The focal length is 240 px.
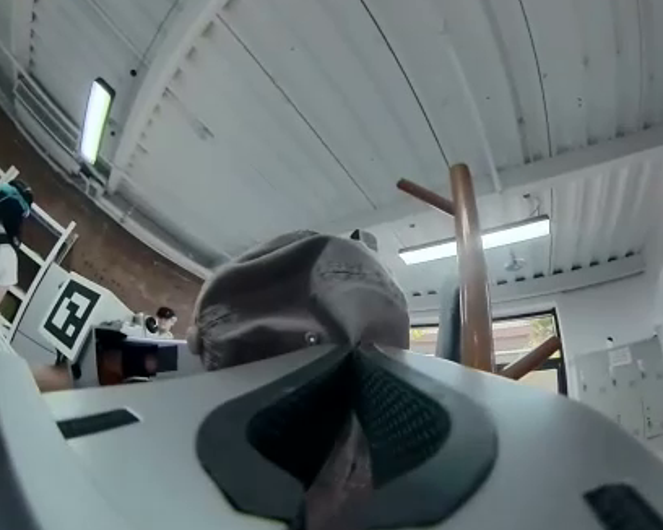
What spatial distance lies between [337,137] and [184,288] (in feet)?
11.598

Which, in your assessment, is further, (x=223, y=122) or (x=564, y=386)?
(x=564, y=386)

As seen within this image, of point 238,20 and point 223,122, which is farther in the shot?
point 223,122

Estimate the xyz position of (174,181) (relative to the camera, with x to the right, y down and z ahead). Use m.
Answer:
(-1.797, -0.883, 2.476)

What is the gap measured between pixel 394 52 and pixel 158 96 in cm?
183.1

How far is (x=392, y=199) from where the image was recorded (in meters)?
2.000

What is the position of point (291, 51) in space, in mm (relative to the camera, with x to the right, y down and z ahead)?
(-268, -1233, 1122)

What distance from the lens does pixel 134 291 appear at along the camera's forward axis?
3181mm

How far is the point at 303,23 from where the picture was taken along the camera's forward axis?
0.966m

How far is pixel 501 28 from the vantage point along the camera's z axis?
711 millimetres

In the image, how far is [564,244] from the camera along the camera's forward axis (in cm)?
193.3

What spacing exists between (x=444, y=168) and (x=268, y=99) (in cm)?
135.7

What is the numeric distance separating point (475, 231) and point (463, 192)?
0.225 feet

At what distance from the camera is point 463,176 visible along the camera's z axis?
1.064 ft

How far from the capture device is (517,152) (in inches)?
51.04

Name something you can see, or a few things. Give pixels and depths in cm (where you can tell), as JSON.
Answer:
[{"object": "pole", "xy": [470, 262], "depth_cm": 26.1}, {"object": "cap", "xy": [303, 299]}]

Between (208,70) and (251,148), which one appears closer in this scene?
(208,70)

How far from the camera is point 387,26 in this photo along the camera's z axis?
35.32 inches
